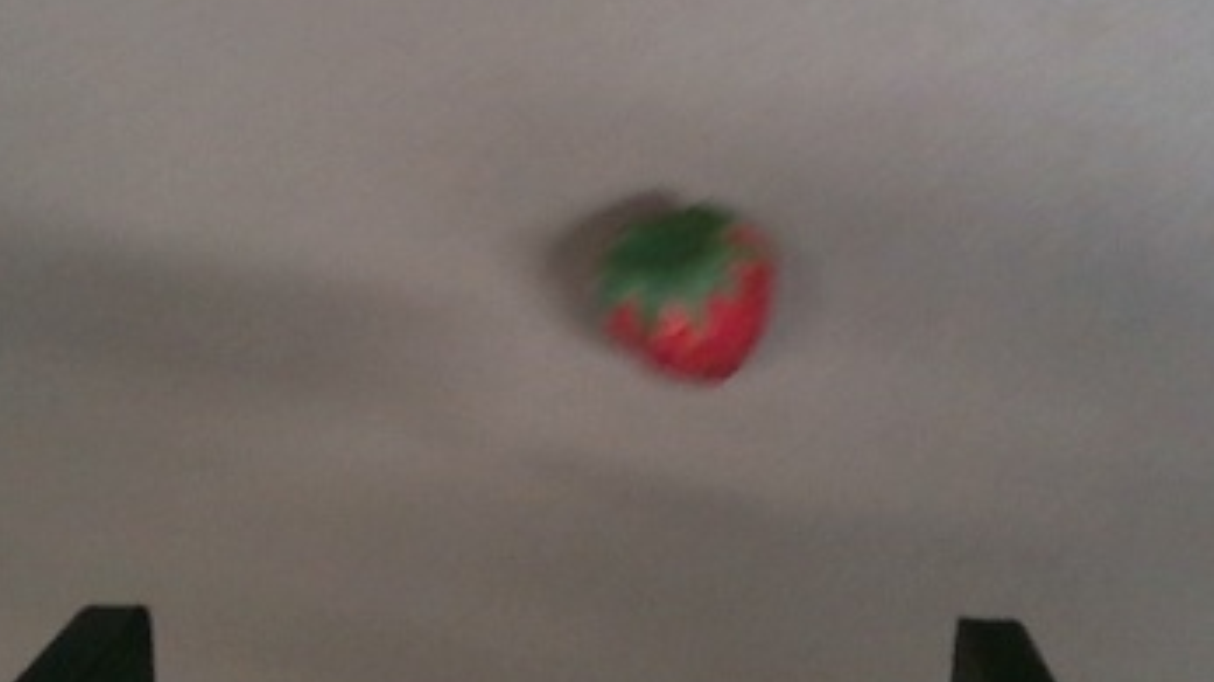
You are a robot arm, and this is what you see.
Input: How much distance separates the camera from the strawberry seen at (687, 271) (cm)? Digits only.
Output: 23.7
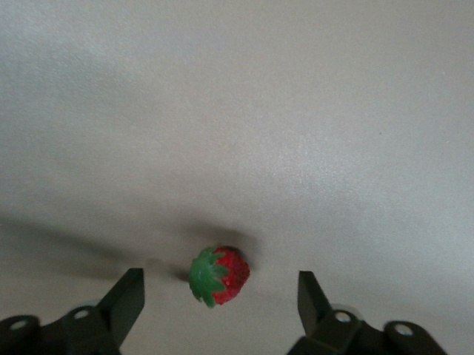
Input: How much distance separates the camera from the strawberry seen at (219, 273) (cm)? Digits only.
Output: 15.3
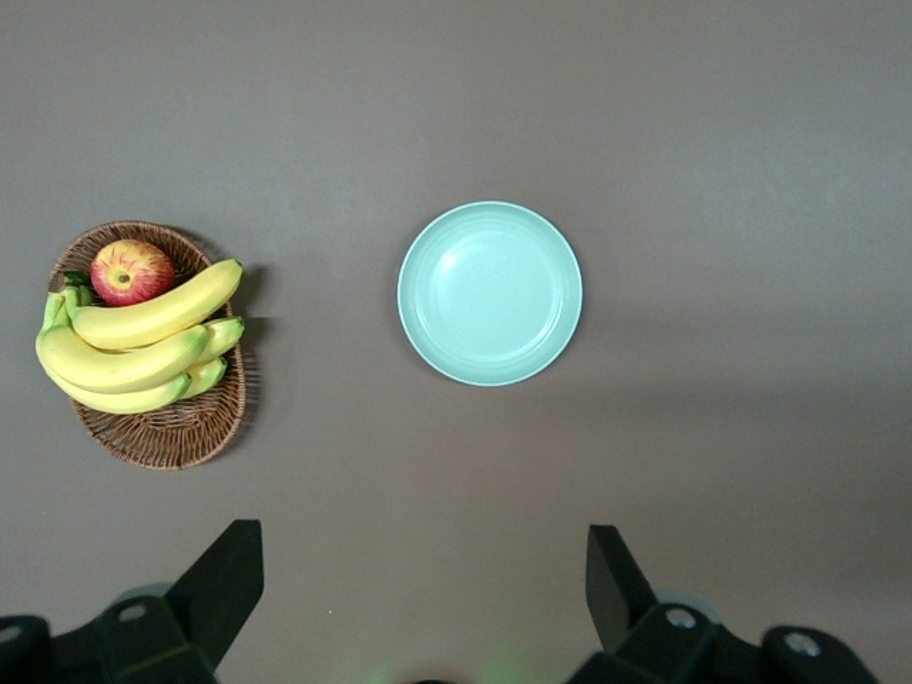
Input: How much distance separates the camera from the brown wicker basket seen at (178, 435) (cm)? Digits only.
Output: 64.4
